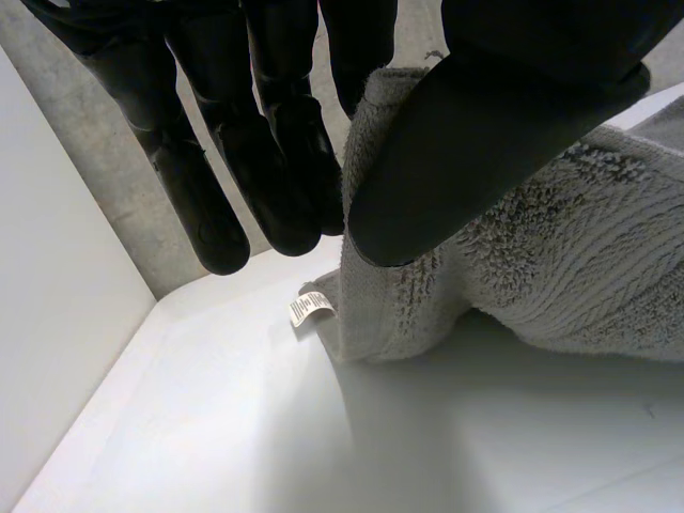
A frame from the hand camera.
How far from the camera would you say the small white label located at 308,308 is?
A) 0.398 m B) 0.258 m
A) 0.398 m
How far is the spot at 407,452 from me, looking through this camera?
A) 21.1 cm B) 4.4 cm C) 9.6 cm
A) 21.1 cm
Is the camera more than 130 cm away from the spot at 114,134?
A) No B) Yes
A) No
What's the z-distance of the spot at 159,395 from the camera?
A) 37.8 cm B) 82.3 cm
A) 37.8 cm
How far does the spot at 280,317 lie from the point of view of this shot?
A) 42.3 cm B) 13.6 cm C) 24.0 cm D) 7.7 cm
A) 42.3 cm
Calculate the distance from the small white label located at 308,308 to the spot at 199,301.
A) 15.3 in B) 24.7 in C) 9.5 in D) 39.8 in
C) 9.5 in
